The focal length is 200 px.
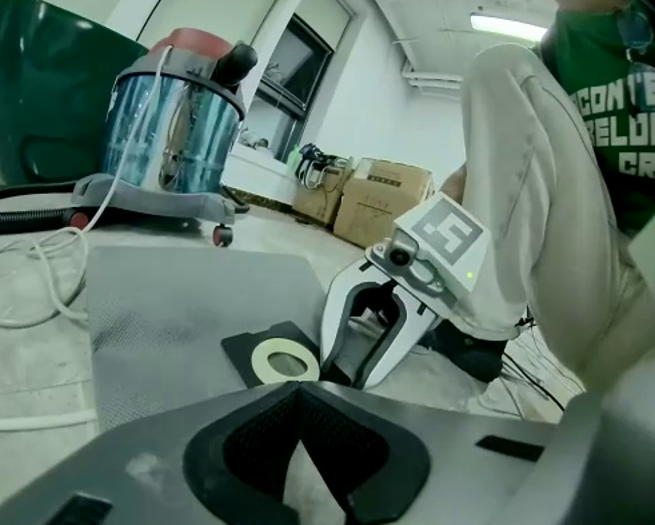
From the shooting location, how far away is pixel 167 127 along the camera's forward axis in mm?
267

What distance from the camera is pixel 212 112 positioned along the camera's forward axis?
12.52 inches

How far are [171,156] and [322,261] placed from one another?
1.596ft

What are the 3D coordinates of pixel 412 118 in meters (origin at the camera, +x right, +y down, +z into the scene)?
(1.306, -2.128, 2.632)

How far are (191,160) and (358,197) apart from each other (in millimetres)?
1291

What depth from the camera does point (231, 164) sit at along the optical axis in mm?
1332

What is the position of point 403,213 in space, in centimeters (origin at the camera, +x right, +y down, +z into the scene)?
(50.1, -32.6, 130.9)

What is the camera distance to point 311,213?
5.777 ft

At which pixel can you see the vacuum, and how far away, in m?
[164, 123], 0.260 m

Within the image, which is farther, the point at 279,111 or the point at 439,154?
the point at 439,154

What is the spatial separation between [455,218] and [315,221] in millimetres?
1623

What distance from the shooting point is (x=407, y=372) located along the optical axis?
24.5 centimetres

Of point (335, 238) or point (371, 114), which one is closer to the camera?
point (335, 238)

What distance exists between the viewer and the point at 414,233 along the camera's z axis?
18.5 centimetres

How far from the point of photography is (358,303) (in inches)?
8.19

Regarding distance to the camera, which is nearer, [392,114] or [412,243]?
[412,243]

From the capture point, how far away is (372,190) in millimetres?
1423

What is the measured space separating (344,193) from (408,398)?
1527 millimetres
